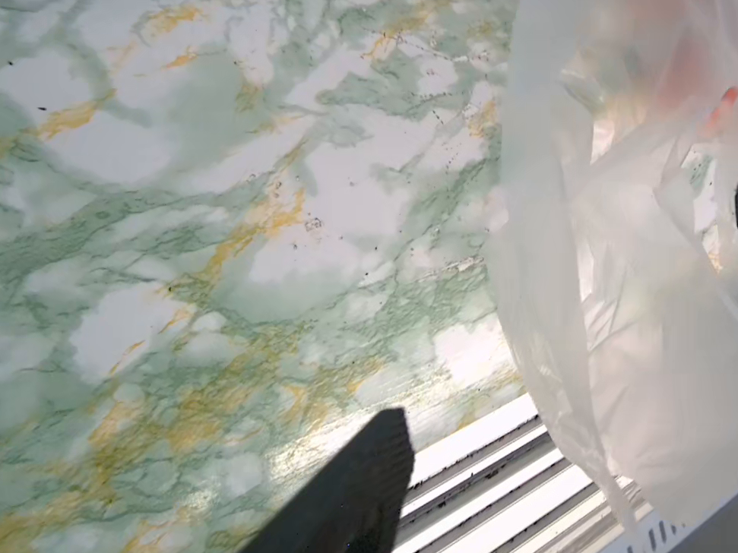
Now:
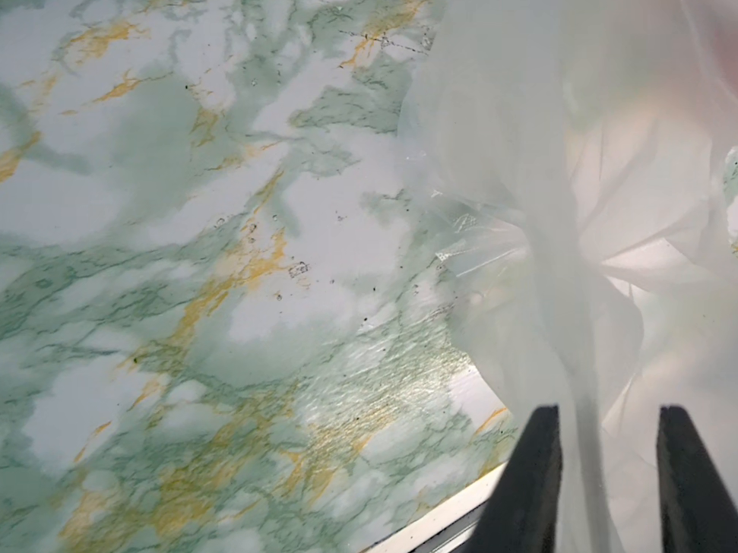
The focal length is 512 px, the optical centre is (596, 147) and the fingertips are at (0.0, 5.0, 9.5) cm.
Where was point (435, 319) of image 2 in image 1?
[426, 280]
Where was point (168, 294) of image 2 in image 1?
[203, 234]
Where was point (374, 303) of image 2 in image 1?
[375, 260]
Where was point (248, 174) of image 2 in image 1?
[278, 139]
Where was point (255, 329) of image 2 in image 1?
[272, 272]
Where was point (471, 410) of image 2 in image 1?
[453, 366]
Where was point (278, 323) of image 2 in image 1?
[292, 270]
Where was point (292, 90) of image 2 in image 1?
[321, 73]
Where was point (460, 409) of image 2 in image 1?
[443, 364]
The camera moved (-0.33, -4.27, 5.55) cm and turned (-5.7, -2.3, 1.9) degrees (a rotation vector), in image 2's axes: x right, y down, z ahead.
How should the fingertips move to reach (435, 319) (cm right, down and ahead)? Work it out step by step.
Same point in image 1: (426, 280)
Lens distortion: small
With the camera's turn undone = (426, 280) rotated by (5.7, 2.3, -1.9) degrees = (455, 231)
Shift in y = 231 − 319 = -88 px
Pixels from centre = 231 − 147 = 84 px
Depth = (focal length × move down − pixels from centre × move ahead) ÷ shift = (512 × (-4.27) − 84 × 5.55) ÷ (-88) = (-2186.24 − 466.2) ÷ (-88) = -2652.44 ÷ (-88) = 30.1 cm
Right of the camera ≈ -9.6 cm
Down from the camera ≈ 9.6 cm
From the fingertips = (right, down, depth) − fingertips = (-9.6, 9.6, 30.1) − (0.0, 5.0, 9.5) = (-9.6, 4.6, 20.6) cm
Between the fingers? no
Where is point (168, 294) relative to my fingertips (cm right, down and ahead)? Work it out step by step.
Same point in image 1: (203, 234)
Lens distortion: small
With the camera's turn undone = (203, 234) rotated by (5.7, 2.3, -1.9) degrees = (242, 193)
Shift in y = 193 − 294 = -101 px
Pixels from centre = 193 − 147 = 46 px
Depth = (focal length × move down − pixels from centre × move ahead) ÷ shift = (512 × (-4.27) − 46 × 5.55) ÷ (-101) = (-2186.24 − 255.3) ÷ (-101) = -2441.54 ÷ (-101) = 24.2 cm
Right of the camera ≈ -20.4 cm
Down from the camera ≈ 6.6 cm
From the fingertips = (right, down, depth) − fingertips = (-20.4, 6.6, 24.2) − (0.0, 5.0, 9.5) = (-20.4, 1.6, 14.7) cm
Between the fingers? no
